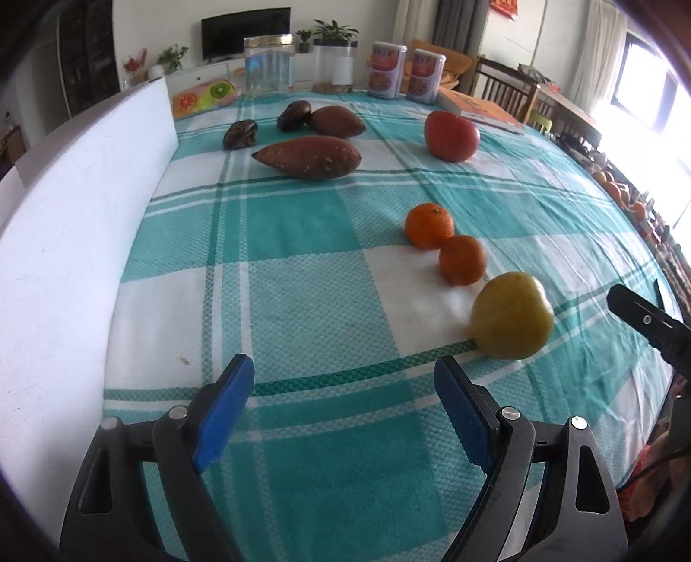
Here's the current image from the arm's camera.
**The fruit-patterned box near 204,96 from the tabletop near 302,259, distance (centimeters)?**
39.9

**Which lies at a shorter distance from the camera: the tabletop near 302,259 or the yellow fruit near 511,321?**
yellow fruit

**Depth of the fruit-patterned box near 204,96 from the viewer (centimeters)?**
32.1

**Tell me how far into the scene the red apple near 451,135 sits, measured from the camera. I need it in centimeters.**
24.2

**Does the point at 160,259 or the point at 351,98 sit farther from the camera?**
point at 351,98

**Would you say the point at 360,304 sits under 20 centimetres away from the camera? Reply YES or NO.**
YES.

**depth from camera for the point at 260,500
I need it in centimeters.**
8.6

